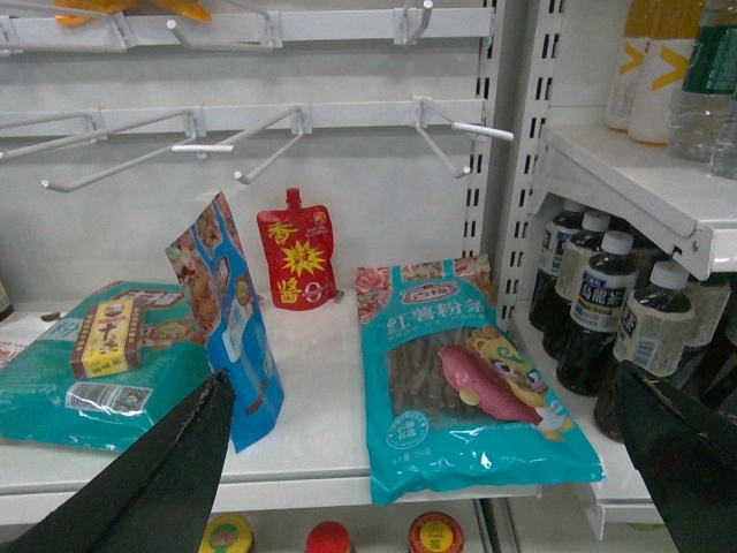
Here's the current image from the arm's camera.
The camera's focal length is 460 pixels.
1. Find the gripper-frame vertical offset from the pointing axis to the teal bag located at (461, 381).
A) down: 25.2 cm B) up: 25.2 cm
A
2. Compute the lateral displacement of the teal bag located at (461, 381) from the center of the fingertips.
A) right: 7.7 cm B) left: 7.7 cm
A
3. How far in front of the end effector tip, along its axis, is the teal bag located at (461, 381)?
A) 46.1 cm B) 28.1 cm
B
